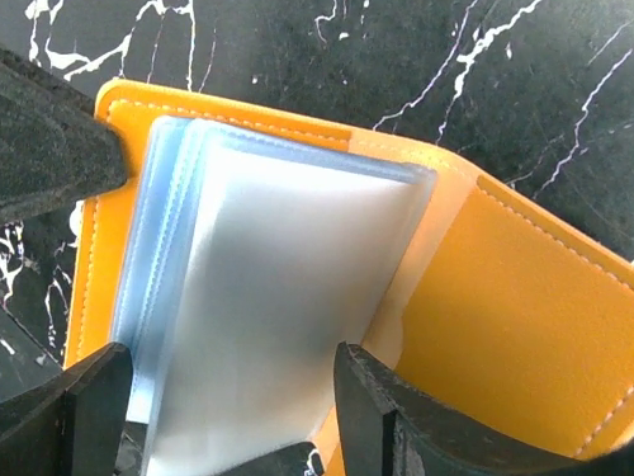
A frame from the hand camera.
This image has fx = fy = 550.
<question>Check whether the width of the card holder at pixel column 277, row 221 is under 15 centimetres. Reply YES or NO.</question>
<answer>YES</answer>
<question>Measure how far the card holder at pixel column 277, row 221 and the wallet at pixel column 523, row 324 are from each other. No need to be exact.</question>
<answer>6 centimetres</answer>
